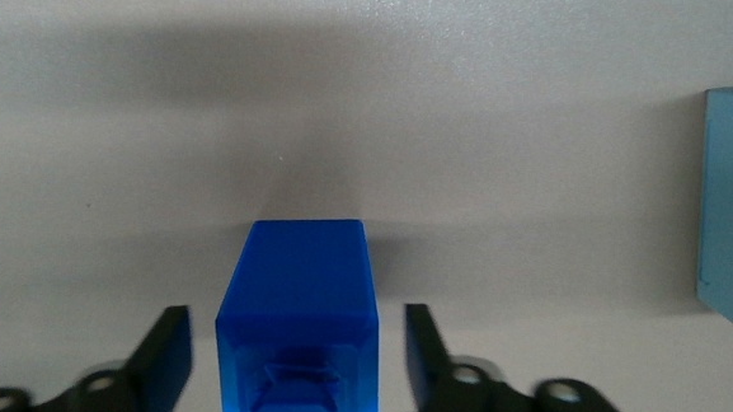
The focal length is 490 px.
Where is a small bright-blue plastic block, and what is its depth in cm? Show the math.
Location: (296, 321)
Edge pixels: (217, 333), (377, 333)
Apparent size = 377 - 217 = 160 px
True size: about 4.5 cm
Depth = focal length * true size / apparent size = 490 * 4.5 / 160 = 13.8 cm
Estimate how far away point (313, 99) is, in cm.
19.1
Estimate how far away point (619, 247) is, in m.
0.204
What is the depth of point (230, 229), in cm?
20.3
